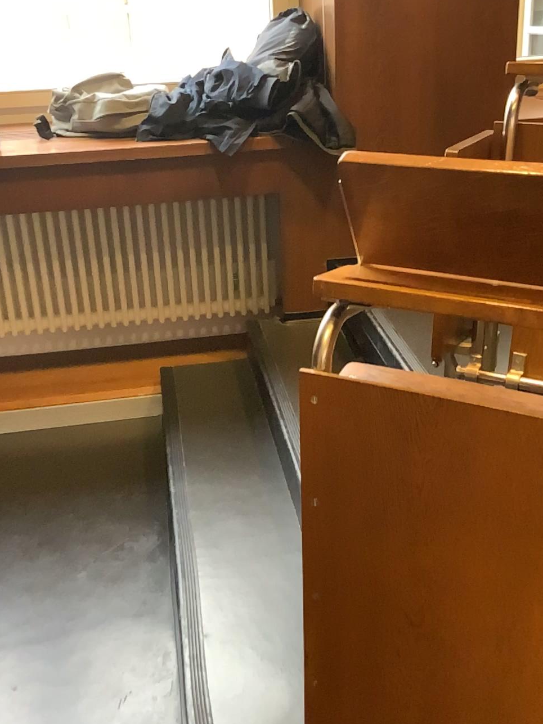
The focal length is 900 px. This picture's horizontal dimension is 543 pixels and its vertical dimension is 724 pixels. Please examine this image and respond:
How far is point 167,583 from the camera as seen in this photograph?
235cm

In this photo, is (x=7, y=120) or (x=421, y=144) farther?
(x=7, y=120)

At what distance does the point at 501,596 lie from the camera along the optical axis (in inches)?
43.5

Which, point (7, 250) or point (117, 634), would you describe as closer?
point (117, 634)

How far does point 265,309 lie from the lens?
3.30m

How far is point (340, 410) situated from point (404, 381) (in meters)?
0.09

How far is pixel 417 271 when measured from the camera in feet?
3.76

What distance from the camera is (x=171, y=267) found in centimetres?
342

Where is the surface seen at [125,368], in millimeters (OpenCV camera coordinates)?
(-546, 25, 3384)

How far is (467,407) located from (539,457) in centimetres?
10

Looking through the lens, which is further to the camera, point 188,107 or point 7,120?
point 7,120

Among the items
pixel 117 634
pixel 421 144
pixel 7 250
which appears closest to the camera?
pixel 117 634

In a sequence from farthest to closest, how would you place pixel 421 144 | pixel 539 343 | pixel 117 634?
pixel 421 144 → pixel 117 634 → pixel 539 343

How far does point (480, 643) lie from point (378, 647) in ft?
0.48

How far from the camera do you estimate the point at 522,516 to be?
1056 mm

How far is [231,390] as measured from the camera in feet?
10.2

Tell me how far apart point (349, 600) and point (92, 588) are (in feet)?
4.23

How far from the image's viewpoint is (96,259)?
335 centimetres

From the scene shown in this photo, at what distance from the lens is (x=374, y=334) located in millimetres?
2273

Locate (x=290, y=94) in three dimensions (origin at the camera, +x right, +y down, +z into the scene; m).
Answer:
(0.06, -0.88, 2.94)

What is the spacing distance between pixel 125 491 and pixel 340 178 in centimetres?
185

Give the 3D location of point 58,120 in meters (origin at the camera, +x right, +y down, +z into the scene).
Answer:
(-0.72, -0.82, 3.02)

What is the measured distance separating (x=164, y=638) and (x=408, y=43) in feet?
6.29
